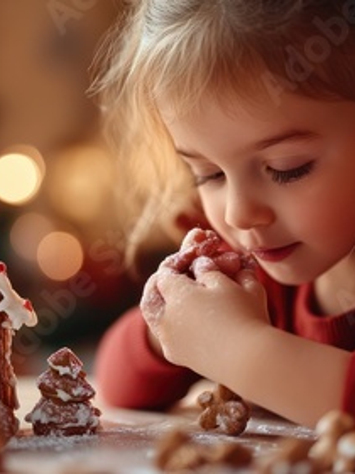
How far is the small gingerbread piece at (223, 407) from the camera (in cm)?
105.8
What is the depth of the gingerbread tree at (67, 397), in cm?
101.2
